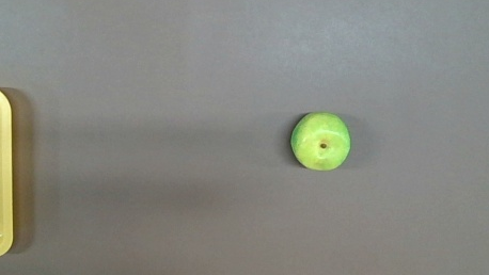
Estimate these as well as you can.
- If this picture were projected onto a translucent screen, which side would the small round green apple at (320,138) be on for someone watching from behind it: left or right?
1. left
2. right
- 1
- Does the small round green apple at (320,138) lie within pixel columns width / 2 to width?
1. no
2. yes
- 2
